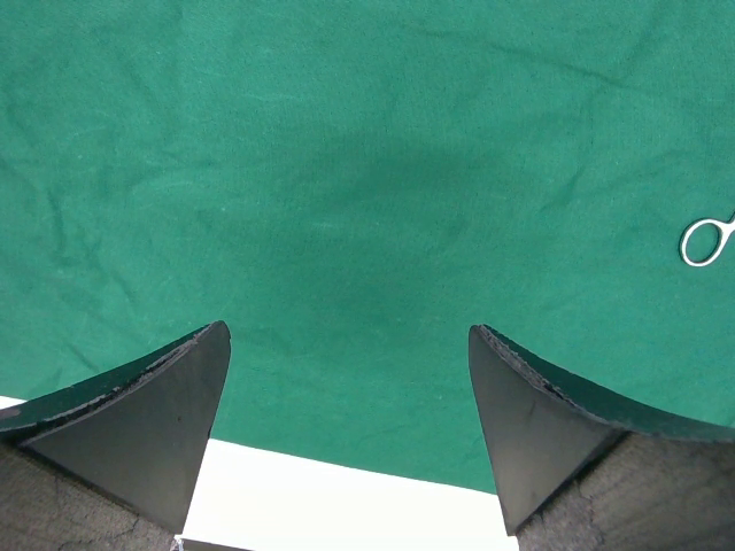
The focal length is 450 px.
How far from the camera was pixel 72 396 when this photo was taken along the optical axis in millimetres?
85

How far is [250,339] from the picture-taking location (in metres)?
0.299

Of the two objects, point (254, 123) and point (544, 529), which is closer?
point (544, 529)

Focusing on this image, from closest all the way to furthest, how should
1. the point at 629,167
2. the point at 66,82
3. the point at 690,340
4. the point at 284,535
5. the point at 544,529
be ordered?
the point at 544,529
the point at 66,82
the point at 629,167
the point at 690,340
the point at 284,535

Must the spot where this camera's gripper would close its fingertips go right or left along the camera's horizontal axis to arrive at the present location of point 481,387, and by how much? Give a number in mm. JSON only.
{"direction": "right", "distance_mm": 40}

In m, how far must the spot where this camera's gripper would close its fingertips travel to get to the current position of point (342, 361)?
0.161

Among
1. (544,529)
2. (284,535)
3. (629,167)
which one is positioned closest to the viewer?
(544,529)

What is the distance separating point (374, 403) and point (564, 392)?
0.240 metres

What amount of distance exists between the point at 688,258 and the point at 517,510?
0.263 meters

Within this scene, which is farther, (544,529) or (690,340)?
(690,340)

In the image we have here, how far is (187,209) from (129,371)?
0.192 m

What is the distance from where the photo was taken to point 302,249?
28.1 centimetres

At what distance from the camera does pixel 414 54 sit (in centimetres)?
24.8

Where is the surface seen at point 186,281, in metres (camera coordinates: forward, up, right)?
(0.286, -0.001, -0.113)

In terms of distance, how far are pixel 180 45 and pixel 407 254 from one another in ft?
0.570

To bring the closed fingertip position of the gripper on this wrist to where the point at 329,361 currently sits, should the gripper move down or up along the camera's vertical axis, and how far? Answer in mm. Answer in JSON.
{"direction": "down", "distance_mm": 37}

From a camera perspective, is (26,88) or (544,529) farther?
(26,88)

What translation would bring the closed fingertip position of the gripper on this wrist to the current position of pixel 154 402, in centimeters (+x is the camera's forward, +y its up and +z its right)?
(-5.2, -0.9, -4.1)

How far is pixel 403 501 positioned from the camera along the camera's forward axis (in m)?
0.345

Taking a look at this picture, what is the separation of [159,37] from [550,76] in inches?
8.57

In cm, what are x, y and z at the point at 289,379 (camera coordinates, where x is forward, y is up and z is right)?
(31.0, -6.8, -5.1)

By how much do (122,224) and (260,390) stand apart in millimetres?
139

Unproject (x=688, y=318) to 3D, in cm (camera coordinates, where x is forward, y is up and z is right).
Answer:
(30.1, -2.6, 21.8)

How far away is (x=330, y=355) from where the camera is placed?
11.99 inches

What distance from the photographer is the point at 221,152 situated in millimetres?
262

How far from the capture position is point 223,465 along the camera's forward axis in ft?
1.090

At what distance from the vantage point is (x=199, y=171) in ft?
0.870
